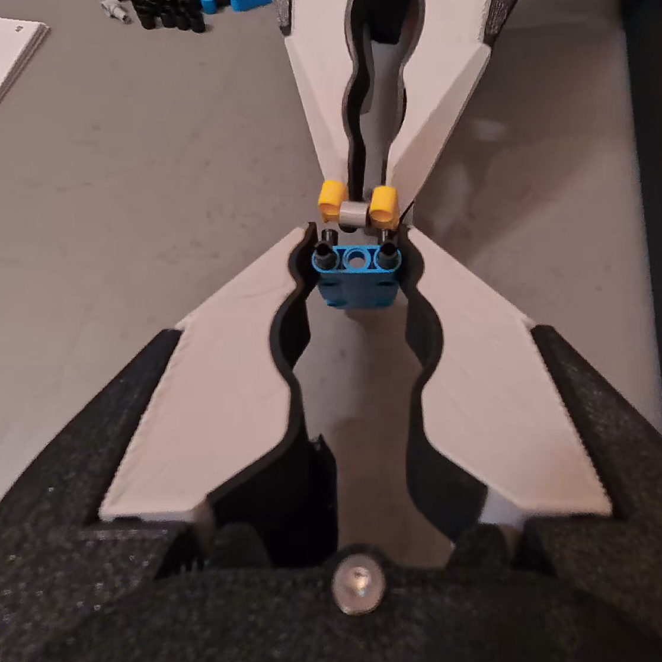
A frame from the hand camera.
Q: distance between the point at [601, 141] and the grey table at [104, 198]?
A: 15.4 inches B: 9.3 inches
B
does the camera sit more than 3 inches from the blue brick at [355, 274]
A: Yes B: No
A
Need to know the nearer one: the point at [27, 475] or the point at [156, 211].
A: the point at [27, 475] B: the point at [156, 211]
A
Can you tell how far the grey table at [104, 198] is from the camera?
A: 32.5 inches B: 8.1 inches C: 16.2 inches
B
